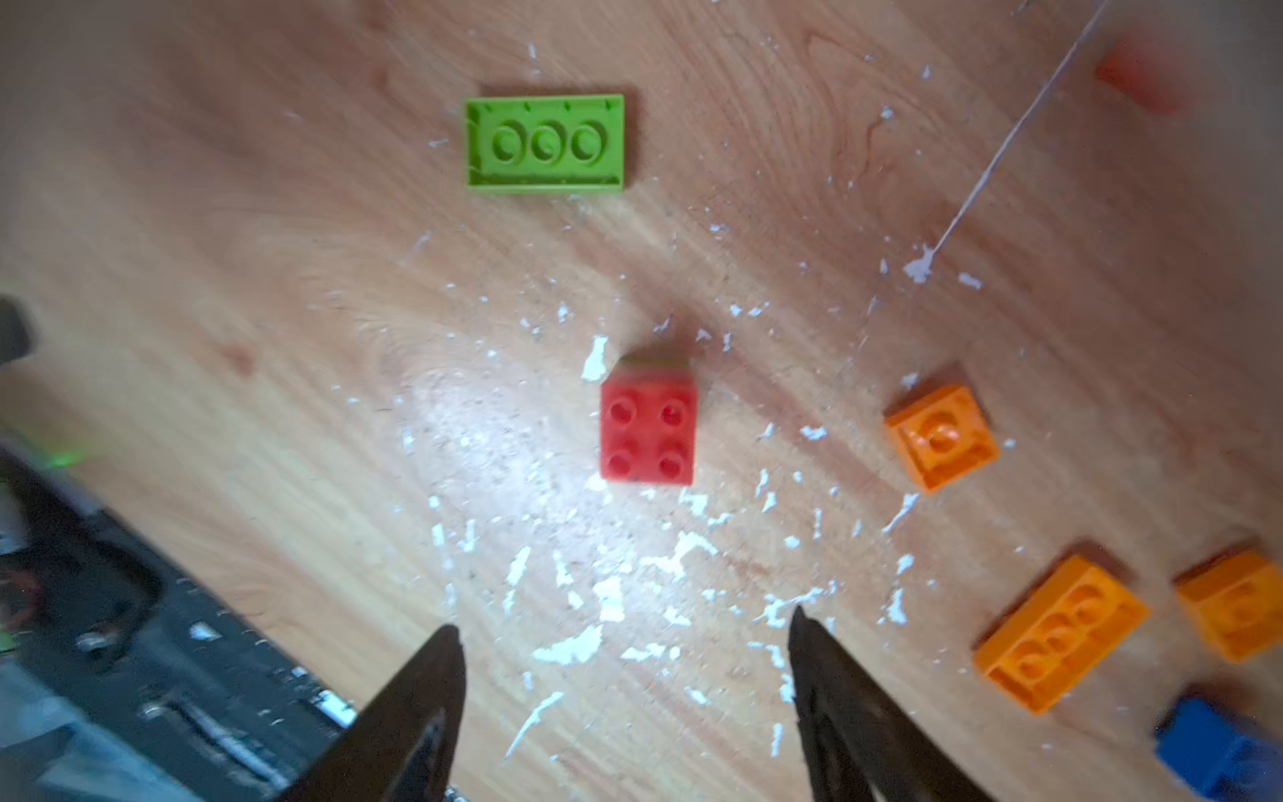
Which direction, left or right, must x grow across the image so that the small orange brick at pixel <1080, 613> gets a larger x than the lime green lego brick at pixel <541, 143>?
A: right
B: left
A
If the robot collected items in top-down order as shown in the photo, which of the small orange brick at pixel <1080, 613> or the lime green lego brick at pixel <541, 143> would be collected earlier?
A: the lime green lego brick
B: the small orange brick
A
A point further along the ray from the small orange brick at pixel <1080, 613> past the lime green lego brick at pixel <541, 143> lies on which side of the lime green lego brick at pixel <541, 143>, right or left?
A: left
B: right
A
